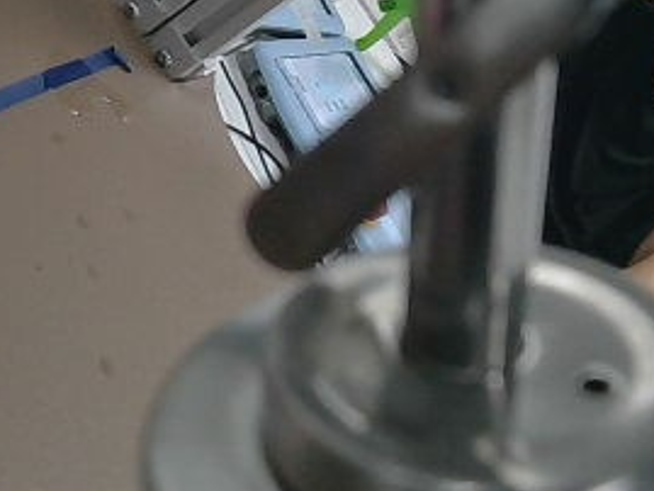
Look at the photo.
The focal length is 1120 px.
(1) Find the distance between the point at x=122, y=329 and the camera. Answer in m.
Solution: Close to 0.508m.
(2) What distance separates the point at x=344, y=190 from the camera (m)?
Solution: Approximately 0.138m.
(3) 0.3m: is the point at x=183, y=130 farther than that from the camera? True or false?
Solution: True
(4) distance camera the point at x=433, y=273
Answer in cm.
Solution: It's 14.0cm away.
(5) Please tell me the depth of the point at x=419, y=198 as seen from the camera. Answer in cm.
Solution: The depth is 14.0cm.
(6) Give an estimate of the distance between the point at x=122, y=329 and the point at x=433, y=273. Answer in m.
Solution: Around 0.384m.
